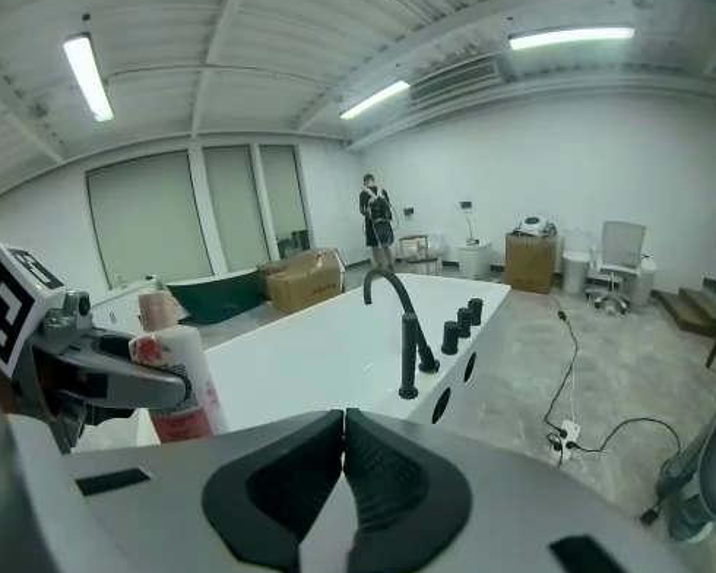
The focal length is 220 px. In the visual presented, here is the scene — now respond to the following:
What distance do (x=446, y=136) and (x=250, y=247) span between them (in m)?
3.713

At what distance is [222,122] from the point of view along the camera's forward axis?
2572 millimetres

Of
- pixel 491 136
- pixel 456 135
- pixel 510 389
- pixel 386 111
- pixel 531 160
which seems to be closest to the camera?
pixel 510 389

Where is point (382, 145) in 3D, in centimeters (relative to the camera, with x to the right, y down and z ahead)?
(49.2, -279.4, 401.0)

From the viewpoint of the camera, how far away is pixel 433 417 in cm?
50.0

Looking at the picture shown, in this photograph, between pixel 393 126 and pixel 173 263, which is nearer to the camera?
pixel 173 263

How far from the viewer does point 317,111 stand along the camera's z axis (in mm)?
2824

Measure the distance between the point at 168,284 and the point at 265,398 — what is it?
2.434 meters

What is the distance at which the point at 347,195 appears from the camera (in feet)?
14.517

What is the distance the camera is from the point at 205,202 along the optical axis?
2.874 metres

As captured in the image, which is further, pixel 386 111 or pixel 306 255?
pixel 386 111

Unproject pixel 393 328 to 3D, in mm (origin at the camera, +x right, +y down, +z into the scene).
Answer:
(227, 261, 1365)

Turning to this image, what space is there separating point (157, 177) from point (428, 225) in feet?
14.810

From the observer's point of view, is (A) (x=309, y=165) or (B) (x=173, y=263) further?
(A) (x=309, y=165)

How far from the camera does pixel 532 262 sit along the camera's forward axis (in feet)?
7.177

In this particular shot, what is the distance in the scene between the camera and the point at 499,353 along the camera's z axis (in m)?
1.015

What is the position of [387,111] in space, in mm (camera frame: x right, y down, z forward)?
(543, -3052, 3335)

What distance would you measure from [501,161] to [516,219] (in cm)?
86.1

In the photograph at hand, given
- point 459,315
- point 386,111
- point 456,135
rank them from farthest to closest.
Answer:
1. point 386,111
2. point 456,135
3. point 459,315

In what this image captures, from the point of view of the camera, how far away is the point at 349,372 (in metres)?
1.151

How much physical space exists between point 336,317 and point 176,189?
11.215 feet

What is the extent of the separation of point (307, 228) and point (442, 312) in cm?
348.3

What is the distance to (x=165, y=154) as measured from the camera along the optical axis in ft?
7.852
